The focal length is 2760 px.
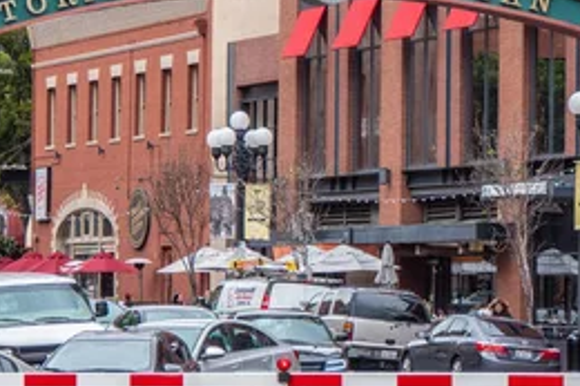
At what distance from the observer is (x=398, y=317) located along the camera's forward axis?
52056 millimetres

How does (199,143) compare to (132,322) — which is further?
(199,143)

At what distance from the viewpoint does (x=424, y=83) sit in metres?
67.5

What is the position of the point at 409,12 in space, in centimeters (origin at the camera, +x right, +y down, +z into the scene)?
(291, -440, 6722)

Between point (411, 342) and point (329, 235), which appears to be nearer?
point (411, 342)

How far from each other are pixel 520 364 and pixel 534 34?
16972 mm

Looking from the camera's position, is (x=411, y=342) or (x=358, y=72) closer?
(x=411, y=342)

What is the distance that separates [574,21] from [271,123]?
36485 mm

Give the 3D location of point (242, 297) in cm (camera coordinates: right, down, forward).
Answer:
(-93, 204, 5375)

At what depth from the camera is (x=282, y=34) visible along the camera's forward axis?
75522 mm

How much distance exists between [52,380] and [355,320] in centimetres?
2317

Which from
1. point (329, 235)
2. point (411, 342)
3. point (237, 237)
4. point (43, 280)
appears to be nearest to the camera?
point (43, 280)

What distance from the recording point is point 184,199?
75.0 m

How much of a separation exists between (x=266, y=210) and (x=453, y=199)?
7.96 metres

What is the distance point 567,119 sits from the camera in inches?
2407

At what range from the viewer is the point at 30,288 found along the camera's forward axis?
4018cm

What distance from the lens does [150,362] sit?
32.8m

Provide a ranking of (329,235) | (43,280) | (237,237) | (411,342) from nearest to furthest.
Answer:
(43,280)
(411,342)
(237,237)
(329,235)

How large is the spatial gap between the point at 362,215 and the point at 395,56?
4556 millimetres

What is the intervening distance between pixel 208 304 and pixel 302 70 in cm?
1807

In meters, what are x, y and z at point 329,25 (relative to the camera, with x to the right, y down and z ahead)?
(1.03, -4.40, 72.52)

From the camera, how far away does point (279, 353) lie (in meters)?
38.5

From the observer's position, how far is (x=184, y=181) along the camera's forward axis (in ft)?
247
